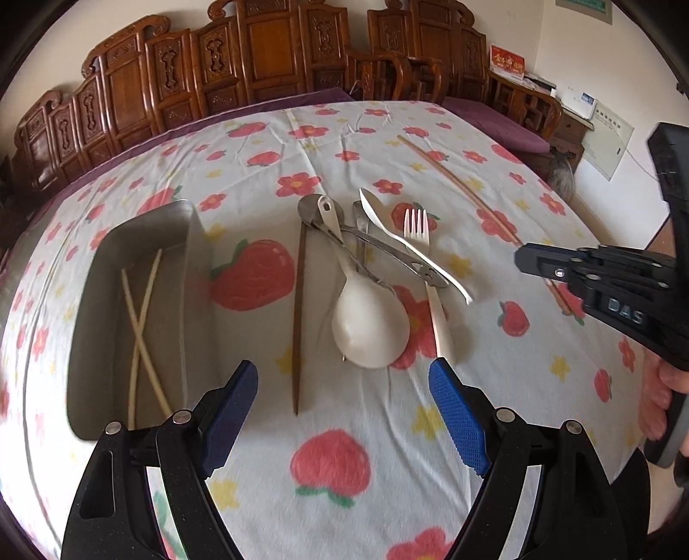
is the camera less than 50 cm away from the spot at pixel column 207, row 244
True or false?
True.
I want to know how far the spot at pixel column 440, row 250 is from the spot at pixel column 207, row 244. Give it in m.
approx 0.223 m
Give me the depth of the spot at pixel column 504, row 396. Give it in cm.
Approximately 16.1 cm.
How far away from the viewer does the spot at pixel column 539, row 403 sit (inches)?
That's 6.1 in.
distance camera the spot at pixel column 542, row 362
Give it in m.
The camera is 0.173 m from the spot at pixel column 542, row 362.
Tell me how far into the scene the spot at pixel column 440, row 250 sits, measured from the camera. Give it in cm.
About 23.9 cm from the camera.
